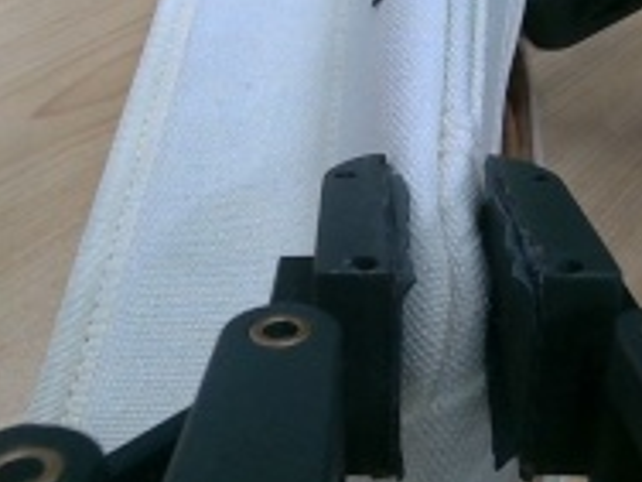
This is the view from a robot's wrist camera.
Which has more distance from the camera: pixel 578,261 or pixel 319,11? pixel 319,11
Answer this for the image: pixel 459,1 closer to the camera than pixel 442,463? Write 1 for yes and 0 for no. 0
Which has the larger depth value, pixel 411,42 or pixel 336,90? pixel 336,90
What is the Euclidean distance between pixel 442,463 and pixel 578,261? ~40 mm
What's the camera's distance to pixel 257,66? ~216 mm
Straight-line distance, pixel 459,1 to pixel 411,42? ~17 mm
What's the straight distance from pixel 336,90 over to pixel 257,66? ~26 mm
